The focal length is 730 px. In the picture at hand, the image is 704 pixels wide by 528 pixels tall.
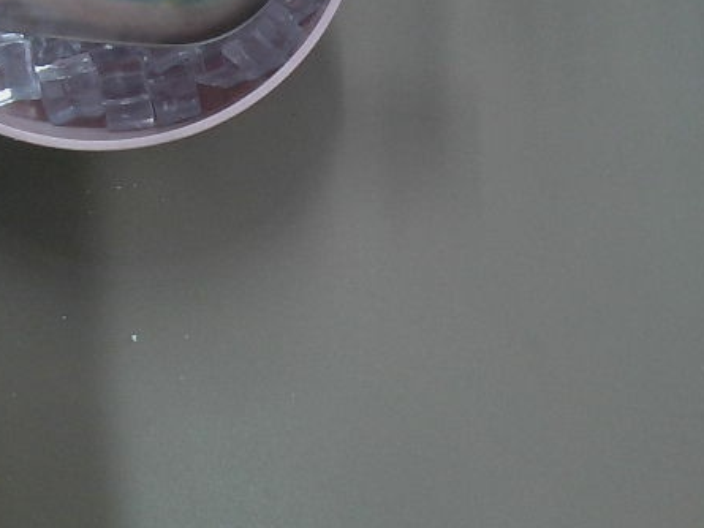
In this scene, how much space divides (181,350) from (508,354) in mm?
169

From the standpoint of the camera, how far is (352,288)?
0.375 metres

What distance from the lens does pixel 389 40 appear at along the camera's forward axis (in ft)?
1.225

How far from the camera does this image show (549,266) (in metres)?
0.391

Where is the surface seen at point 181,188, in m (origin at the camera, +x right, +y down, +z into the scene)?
(-0.085, -0.037, 0.359)

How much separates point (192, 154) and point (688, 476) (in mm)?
314

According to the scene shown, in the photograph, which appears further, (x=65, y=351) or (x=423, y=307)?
(x=423, y=307)

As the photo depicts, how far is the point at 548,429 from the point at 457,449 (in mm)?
50

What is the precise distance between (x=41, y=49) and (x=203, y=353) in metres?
0.160

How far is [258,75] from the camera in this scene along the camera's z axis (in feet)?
0.971

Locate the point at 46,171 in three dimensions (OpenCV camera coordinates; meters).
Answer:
(-0.149, -0.045, 0.348)

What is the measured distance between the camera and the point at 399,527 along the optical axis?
382 mm

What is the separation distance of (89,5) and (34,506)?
0.239 metres

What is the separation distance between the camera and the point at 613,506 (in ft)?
1.314

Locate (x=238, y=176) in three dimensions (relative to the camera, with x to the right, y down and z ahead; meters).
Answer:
(-0.057, -0.044, 0.364)

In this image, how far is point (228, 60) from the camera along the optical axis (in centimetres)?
29.9

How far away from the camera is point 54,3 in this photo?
26.7 cm

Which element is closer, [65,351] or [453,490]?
[65,351]

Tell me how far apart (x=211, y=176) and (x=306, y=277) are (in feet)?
0.229

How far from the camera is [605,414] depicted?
39.8 centimetres

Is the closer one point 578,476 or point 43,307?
point 43,307
